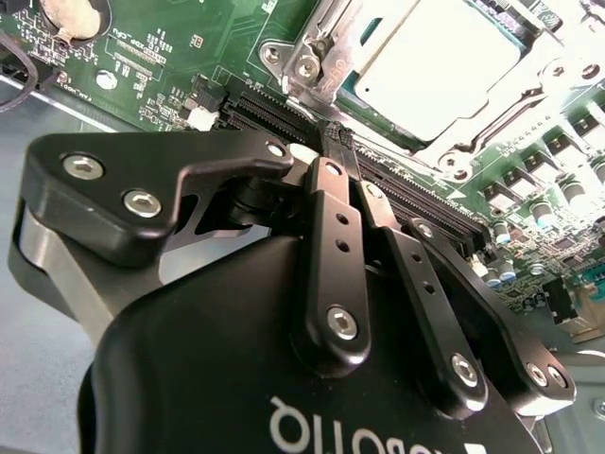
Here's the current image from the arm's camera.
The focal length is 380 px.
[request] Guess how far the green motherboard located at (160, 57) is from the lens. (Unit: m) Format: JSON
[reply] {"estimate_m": 0.143}
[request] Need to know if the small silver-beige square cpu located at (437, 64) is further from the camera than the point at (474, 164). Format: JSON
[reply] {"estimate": false}
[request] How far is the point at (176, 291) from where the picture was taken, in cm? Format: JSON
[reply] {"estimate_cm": 6.8}
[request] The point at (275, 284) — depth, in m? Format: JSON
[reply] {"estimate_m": 0.081}
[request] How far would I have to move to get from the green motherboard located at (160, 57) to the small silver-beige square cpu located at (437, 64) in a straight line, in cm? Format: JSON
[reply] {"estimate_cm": 10.2}
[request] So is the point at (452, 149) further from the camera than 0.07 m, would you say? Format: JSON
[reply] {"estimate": true}
